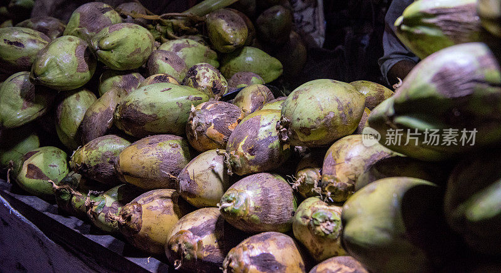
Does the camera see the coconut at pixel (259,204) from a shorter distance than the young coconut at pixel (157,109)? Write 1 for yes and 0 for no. 1
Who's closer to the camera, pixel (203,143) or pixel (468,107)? Pixel (468,107).
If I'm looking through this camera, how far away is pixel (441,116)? Approx. 58.2cm.
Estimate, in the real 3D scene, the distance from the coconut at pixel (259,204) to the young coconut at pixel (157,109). Approx. 49.6cm.
